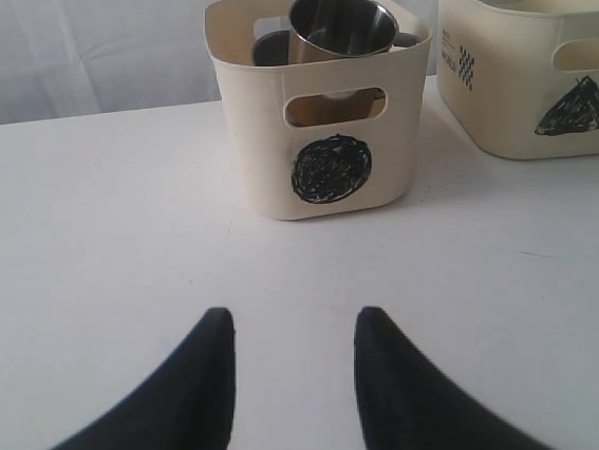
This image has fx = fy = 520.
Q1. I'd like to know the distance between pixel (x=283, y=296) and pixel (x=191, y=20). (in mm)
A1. Close to 507 millimeters.

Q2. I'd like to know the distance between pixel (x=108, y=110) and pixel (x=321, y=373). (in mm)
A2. Close to 622 millimeters.

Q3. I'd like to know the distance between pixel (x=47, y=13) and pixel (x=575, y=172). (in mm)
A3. Close to 712 millimeters.

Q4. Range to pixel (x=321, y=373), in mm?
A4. Roughly 353 millimeters from the viewpoint.

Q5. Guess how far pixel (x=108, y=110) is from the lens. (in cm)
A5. Pixel (x=108, y=110) sits about 81.0 centimeters away.

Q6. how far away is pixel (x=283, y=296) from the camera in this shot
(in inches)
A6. Around 16.5 inches.

